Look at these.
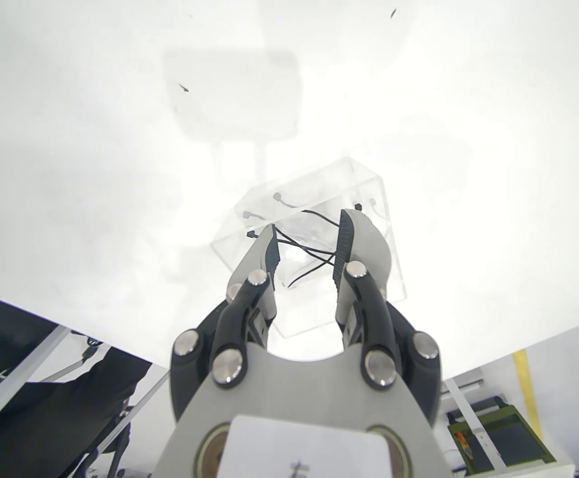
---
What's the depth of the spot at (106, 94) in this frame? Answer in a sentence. The spot at (106, 94) has a depth from the camera of 104 millimeters.
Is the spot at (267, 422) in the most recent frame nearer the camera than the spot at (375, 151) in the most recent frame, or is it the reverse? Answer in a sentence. When the spot at (267, 422) in the most recent frame and the spot at (375, 151) in the most recent frame are compared by distance to the camera, the closer is the spot at (267, 422) in the most recent frame.
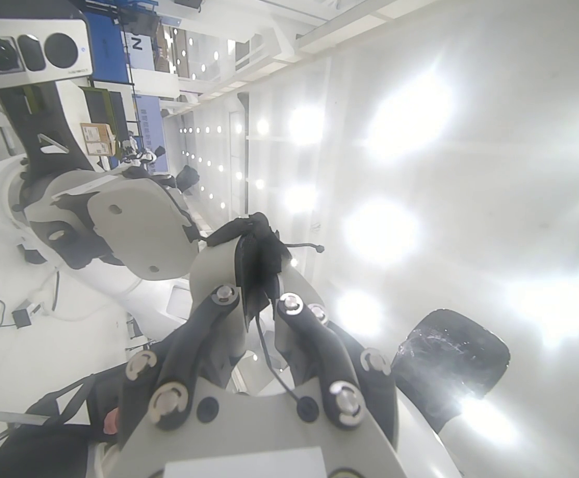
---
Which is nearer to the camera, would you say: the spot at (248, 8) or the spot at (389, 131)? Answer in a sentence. Looking at the spot at (248, 8) and the spot at (389, 131), the camera sits closer to the spot at (389, 131).
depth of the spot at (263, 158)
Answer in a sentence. The distance from the camera to the spot at (263, 158) comes out to 5872 millimeters.
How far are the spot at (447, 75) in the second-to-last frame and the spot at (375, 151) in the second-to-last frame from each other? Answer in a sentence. The real-world distance between the spot at (447, 75) in the second-to-last frame and the spot at (375, 151) in the second-to-last frame is approximately 51 millimeters.
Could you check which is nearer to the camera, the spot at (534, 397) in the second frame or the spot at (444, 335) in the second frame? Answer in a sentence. Of the spot at (534, 397) in the second frame and the spot at (444, 335) in the second frame, the shallower in depth is the spot at (444, 335) in the second frame.
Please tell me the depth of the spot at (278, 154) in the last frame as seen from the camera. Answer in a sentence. The distance from the camera to the spot at (278, 154) in the last frame is 5500 millimeters.
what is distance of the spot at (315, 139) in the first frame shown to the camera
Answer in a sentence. Along the camera's viewing axis, the spot at (315, 139) in the first frame shown is 122 millimeters out.
